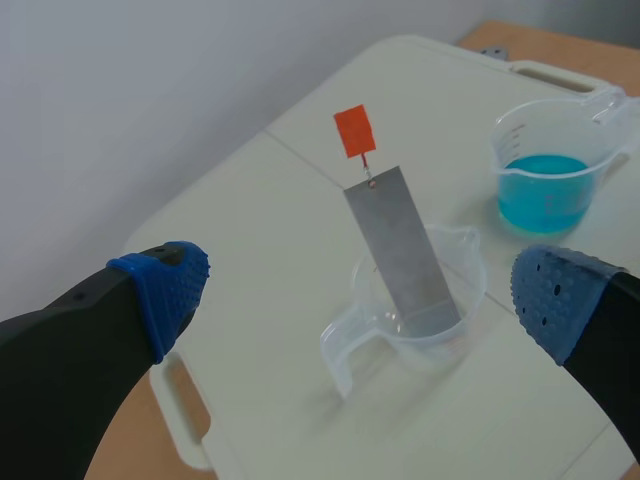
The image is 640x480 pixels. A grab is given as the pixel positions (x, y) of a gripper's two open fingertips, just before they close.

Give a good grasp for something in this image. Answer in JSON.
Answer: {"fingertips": [[325, 158], [398, 145]]}

